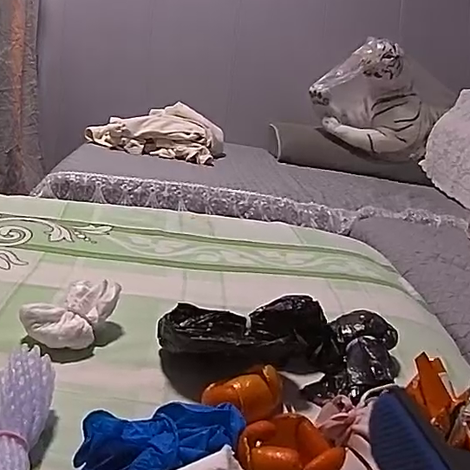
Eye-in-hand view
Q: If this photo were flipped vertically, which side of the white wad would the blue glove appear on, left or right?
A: right
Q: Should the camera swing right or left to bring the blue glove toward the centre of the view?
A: left
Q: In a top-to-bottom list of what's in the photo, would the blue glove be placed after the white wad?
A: yes
